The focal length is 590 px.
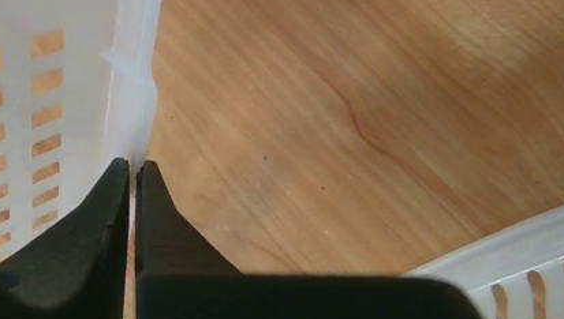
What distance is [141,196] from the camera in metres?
0.114

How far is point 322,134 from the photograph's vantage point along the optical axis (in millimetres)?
196

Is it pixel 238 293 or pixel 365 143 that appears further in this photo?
pixel 365 143

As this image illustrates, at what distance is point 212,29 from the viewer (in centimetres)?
19.0

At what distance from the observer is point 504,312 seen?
0.630 feet

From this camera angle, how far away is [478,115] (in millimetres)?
175

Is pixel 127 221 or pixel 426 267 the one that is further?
pixel 426 267

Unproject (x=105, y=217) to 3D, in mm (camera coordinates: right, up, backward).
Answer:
(-30, -10, -99)

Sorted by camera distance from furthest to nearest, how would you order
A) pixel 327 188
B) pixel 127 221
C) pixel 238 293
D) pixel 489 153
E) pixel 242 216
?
pixel 242 216 > pixel 327 188 > pixel 489 153 > pixel 127 221 > pixel 238 293

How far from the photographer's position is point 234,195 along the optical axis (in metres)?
0.225

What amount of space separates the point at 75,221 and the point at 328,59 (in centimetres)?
10.6

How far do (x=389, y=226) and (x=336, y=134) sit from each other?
0.119ft

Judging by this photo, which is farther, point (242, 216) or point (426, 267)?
point (242, 216)

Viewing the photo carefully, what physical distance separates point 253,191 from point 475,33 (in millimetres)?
94

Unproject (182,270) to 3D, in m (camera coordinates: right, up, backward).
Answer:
(-0.014, -0.015, -0.080)

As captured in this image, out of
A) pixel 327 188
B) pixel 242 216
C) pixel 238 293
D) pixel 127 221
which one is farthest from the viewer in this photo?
pixel 242 216

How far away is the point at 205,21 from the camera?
189 mm

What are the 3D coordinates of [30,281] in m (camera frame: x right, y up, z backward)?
(-0.032, -0.016, -0.071)

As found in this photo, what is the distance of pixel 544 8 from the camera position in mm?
155

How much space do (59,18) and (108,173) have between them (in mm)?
62

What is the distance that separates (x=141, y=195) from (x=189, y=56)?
9.4 centimetres

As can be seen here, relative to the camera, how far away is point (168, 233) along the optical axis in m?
0.094

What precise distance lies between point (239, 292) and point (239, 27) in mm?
160
